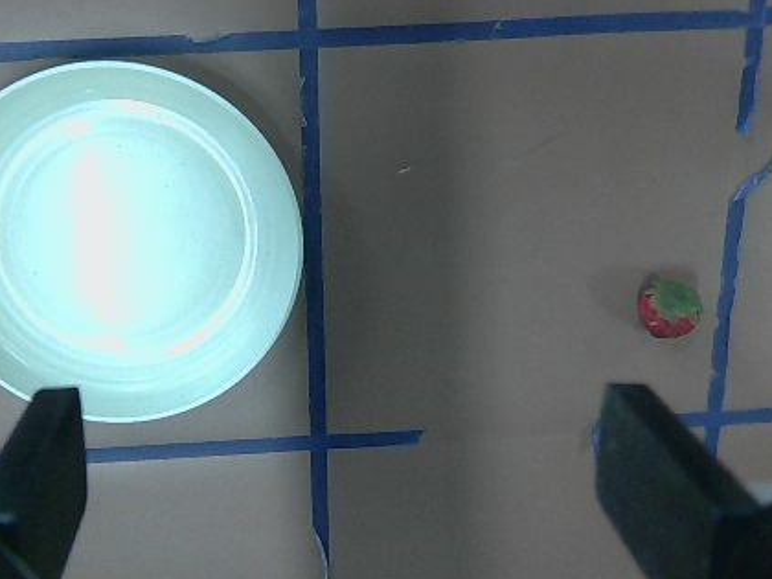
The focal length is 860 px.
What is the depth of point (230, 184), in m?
0.459
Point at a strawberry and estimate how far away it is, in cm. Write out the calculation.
Pixel: (669, 304)
Edge pixels: (669, 280), (669, 337)
Apparent size = 337 - 280 = 57 px
Actual size ~ 3.2 cm
Depth = focal length * actual size / apparent size = 860 * 3.2 / 57 = 48.3 cm
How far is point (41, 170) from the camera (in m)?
0.455
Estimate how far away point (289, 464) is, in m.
0.514
